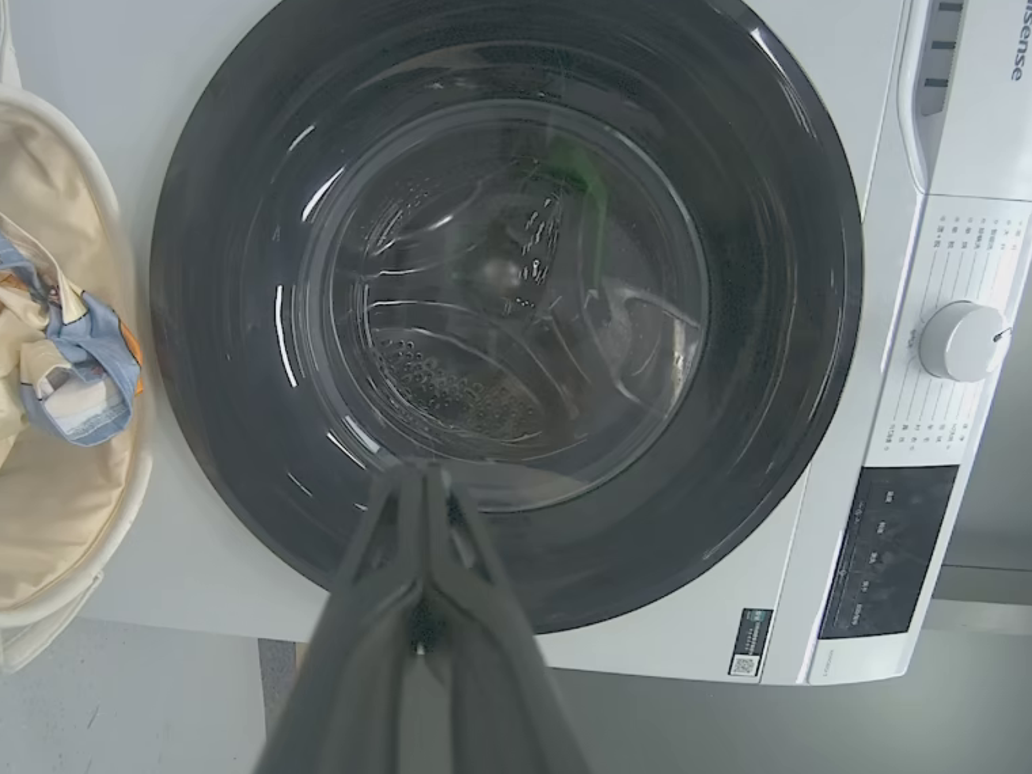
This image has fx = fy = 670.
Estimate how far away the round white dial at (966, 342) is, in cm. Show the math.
Real size ≈ 5.2 cm
Edge pixels: (923, 328), (1001, 354)
Apparent size = √((1001 - 923)² + (354 - 328)²) = 82 px
Depth = focal length · real size / apparent size = 670 · 5.2 / 82 = 42.5 cm
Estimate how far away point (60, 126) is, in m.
0.411
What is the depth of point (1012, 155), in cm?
41.1
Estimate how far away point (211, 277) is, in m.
0.470
